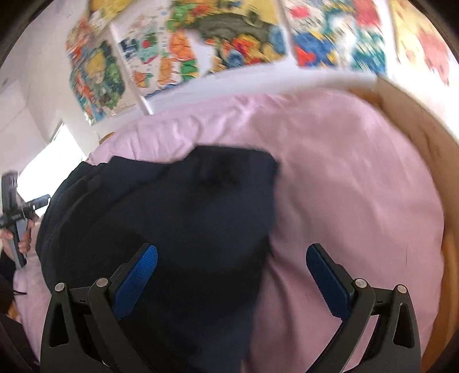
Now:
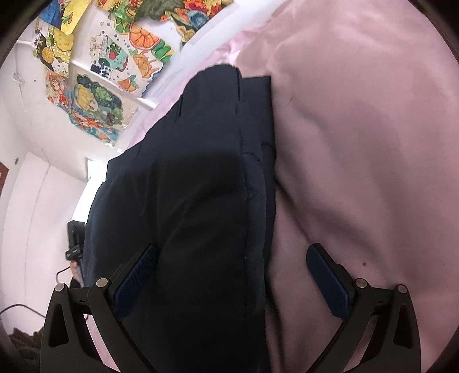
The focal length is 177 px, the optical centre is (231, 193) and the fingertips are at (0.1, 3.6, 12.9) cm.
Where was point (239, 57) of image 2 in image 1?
[253, 118]
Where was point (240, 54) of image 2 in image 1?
[254, 116]
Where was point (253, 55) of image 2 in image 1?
[269, 129]
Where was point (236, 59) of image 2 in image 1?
[249, 118]
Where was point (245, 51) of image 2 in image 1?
[260, 116]
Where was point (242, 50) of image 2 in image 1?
[257, 111]
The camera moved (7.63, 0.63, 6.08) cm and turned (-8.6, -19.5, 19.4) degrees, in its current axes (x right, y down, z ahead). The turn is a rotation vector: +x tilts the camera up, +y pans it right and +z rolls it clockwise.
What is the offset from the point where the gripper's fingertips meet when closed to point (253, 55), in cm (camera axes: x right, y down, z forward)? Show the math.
Same point in image 1: (269, 129)
Lens distortion: large, but it has little effect on this depth
Corrected for the turn = (269, 129) rotated by (8.6, 19.5, -19.4) degrees = (309, 64)
Parallax in x = 309 - 253 = 56 px
Pixels from centre = 309 - 231 = 78 px
Depth = (focal length * move right - pixels from centre * move ahead) / parallax = (177 * 7.63 - 78 * 6.08) / 56 = (1350.51 - 474.24) / 56 = 876.27 / 56 = 15.6 cm
Right of the camera ~ 2.6 cm
Down from the camera ~ -15.8 cm
Offset = (right, down, depth) - fingertips = (2.6, -15.8, 15.6) - (0.1, 3.6, 12.9) = (2.5, -19.4, 2.7) cm
Between the fingers? no
